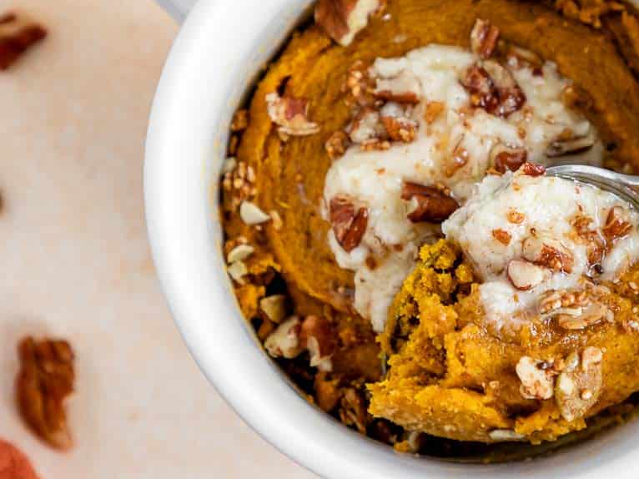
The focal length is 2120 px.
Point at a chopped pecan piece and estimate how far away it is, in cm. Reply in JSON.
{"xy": [45, 388], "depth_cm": 41.2}
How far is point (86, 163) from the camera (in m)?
0.417
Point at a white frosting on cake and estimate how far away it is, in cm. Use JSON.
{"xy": [439, 149], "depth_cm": 37.2}
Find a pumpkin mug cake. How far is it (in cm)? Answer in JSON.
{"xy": [469, 206], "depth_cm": 35.6}
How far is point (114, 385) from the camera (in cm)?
41.6
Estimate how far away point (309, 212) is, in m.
0.376
